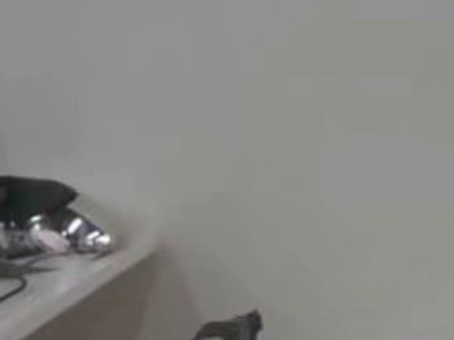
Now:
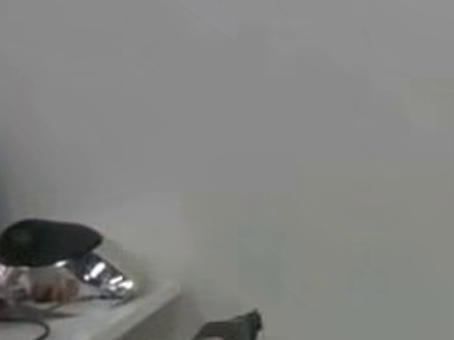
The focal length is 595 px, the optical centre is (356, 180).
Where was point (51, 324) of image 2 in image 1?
[28, 278]
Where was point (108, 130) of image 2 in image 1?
[80, 84]
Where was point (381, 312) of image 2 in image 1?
[358, 261]
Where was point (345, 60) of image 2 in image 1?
[318, 9]
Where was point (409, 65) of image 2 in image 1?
[383, 14]
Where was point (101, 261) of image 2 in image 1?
[77, 217]
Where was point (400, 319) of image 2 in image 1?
[378, 268]
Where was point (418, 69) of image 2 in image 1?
[392, 17]
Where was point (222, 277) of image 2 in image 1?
[200, 231]
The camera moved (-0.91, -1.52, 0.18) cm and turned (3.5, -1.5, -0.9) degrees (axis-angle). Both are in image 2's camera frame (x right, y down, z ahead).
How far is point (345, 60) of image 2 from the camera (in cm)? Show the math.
In image 1: (318, 9)
Lens distortion: small
Without the rotation = (318, 9) rotated by (-3.5, 1.5, 0.9) degrees = (336, 47)
Shift in y = 47 - 60 = -13 px
Pixels from centre = 47 - 180 = -133 px
Depth = (focal length · move down - pixels from centre · move ahead) / shift = (595 · (-1.52) - (-133) · 0.18) / (-13) = (-904.4 - (-23.94)) / (-13) = -880.46 / (-13) = 67.7 cm
